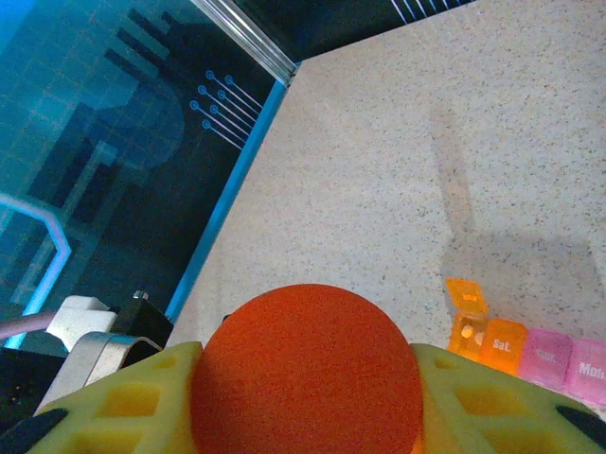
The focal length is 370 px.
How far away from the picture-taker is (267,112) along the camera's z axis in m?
0.82

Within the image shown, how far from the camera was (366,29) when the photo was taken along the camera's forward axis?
656mm

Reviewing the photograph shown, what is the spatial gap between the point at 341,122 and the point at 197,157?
12.72 inches

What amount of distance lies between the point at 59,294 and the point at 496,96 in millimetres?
716

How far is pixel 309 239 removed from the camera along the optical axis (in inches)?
20.71

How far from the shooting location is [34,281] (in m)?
0.60

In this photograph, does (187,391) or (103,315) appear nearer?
(187,391)

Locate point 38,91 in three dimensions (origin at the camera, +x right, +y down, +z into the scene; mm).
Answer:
(-417, -219, 575)

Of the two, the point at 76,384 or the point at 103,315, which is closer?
the point at 76,384

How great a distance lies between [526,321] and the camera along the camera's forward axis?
0.984 feet

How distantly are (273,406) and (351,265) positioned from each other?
38.5 cm

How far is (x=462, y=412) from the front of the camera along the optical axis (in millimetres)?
61

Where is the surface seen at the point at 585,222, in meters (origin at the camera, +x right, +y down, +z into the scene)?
(0.231, -0.007, 0.301)

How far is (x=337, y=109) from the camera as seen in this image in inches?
24.34

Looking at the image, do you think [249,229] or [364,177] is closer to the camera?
[364,177]

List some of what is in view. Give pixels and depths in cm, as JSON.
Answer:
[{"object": "containers", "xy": [531, 351], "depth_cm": 26.6}]

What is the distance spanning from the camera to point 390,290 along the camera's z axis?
0.40m

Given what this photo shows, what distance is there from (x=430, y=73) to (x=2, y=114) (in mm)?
629
